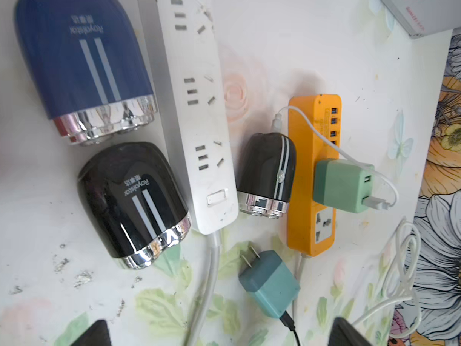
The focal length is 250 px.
Prompt: In the camera's view, shifting the gripper which way, left or right, would widen the sideways gap to the orange power strip?
Response: left

Prompt: Counting pixel columns from the left edge, does the orange power strip come before the middle column?
Response: no

Prompt: If the items were listed from top to bottom as they appear in the image, would the teal charger block at x=269, y=282 come before the orange power strip?
Response: no

